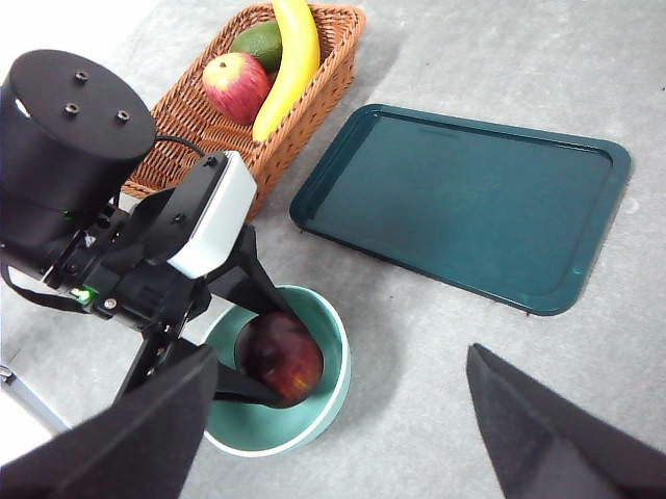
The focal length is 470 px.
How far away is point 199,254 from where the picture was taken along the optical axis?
22.2cm

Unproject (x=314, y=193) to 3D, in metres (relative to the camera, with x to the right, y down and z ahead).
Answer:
(-0.026, -0.054, 0.466)

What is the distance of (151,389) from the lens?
0.320ft

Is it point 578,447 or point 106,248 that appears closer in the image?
point 578,447

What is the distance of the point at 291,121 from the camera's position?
45.0 centimetres

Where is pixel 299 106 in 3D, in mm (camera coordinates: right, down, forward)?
(-41, -137, 454)

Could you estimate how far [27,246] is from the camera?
21.9 cm

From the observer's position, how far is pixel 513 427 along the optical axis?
0.095 metres

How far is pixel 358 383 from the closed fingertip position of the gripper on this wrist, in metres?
0.242

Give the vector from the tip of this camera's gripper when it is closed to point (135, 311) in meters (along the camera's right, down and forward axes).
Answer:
(-0.107, 0.003, 0.119)

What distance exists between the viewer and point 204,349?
121 mm

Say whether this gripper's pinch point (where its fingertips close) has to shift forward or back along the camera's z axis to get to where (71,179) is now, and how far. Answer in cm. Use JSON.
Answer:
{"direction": "forward", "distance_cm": 7.3}

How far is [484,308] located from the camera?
35.3 centimetres

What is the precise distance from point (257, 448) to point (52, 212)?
0.605 ft

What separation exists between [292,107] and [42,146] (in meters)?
0.296

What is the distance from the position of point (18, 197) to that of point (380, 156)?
1.071ft

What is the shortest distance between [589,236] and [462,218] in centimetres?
9.5

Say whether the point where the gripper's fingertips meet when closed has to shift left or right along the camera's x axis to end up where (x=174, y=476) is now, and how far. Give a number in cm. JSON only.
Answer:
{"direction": "left", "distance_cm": 3.6}

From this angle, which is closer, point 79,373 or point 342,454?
point 342,454

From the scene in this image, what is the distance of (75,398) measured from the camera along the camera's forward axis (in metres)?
0.435

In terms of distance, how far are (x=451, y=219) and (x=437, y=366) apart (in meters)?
0.127

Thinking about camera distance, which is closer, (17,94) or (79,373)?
(17,94)

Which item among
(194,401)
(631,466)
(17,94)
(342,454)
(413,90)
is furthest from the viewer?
(413,90)

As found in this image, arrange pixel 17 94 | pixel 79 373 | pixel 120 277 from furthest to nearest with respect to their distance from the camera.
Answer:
1. pixel 79 373
2. pixel 120 277
3. pixel 17 94

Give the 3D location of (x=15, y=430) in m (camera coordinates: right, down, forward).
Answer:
(-0.302, 0.170, 0.434)

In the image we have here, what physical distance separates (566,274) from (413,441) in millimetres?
160

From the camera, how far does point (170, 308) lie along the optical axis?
248 mm
